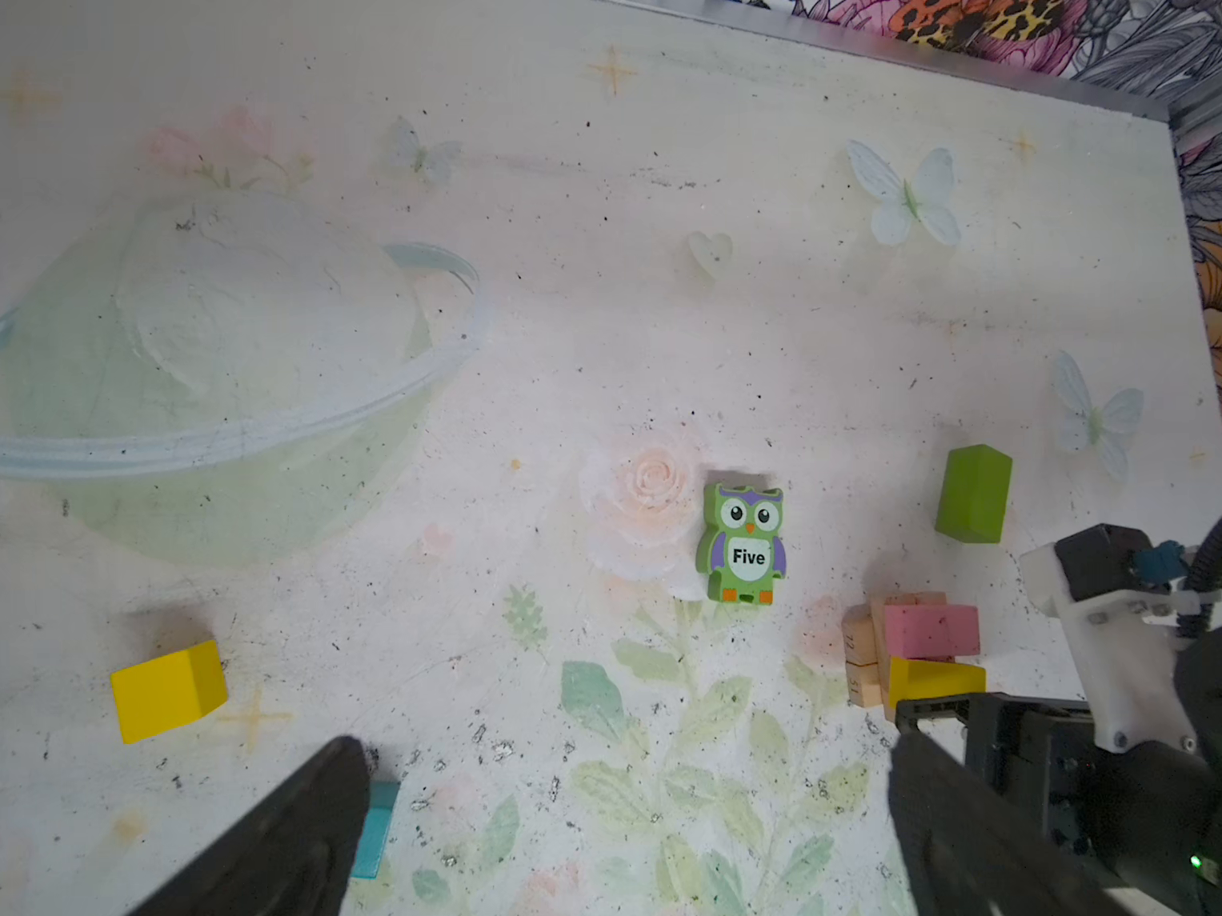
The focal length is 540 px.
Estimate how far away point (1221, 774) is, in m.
0.161
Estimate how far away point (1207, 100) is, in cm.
55.5
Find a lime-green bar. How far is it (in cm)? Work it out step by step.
Position in the image: (972, 494)
Endpoints: (966, 543), (983, 445)
Size in the image = √((983 - 966)² + (543 - 445)²) = 99 px
True size ≈ 6.7 cm
Distance = focal length × true size / size in the image = 540 × 6.7 / 99 = 36.5 cm
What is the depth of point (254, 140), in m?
0.309
